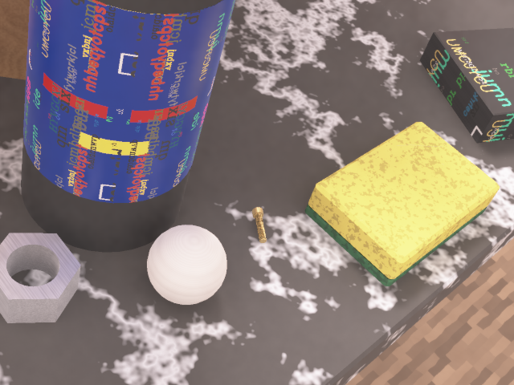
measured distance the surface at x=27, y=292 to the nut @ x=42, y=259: 3.0 cm
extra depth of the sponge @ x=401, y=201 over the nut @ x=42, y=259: 6.4 cm
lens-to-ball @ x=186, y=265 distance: 40.5 cm
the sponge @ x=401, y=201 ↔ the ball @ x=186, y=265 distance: 14.2 cm
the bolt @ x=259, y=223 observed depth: 47.5 cm
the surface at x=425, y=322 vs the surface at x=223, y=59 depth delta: 79.1 cm
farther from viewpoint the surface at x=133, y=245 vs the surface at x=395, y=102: the surface at x=395, y=102
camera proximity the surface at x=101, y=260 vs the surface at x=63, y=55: the surface at x=63, y=55
